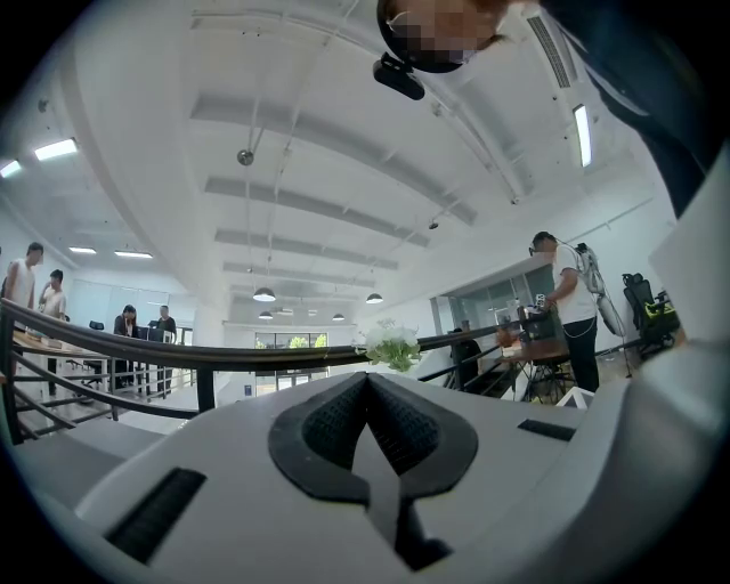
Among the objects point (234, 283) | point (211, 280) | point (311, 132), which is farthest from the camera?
point (234, 283)

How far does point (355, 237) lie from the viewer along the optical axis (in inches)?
177.95

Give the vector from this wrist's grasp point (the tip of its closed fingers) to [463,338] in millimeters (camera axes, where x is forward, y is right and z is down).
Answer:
(1092, 750, 321)

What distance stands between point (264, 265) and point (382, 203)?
157.81 inches

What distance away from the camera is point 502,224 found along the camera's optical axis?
10.960 feet

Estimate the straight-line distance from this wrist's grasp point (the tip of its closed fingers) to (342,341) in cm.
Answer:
710.6

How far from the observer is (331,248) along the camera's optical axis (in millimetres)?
4894

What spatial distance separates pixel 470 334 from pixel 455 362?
30.9 cm

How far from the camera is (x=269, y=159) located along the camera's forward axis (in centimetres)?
214.2

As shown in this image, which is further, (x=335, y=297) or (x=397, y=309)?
(x=335, y=297)

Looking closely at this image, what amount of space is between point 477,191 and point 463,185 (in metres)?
0.388

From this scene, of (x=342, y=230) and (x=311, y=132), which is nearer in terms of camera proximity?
(x=311, y=132)

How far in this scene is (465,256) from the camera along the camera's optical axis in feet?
13.592

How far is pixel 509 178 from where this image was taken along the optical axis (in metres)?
2.305

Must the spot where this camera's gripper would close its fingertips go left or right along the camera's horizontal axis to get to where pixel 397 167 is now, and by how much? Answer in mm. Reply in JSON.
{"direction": "right", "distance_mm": 530}

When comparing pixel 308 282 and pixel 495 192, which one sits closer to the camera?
pixel 495 192

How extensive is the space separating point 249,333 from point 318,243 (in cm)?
441.7

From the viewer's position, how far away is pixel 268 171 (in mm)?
2366

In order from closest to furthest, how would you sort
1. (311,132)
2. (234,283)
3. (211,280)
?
1. (311,132)
2. (211,280)
3. (234,283)

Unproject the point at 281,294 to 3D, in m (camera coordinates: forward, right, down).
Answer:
(6.232, -3.213, 0.197)

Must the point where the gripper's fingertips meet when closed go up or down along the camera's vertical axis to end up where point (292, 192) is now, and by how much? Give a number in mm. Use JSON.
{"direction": "up", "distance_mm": 1934}

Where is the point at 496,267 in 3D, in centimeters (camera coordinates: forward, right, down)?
(347.0, 308.1, -52.2)

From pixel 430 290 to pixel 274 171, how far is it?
4.802 m

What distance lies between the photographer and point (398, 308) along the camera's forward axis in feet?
19.602

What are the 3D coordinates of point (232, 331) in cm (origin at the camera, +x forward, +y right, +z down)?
(542.8, -495.5, 155.6)

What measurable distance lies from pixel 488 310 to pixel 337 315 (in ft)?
18.179

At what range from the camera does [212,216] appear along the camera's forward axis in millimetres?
2894
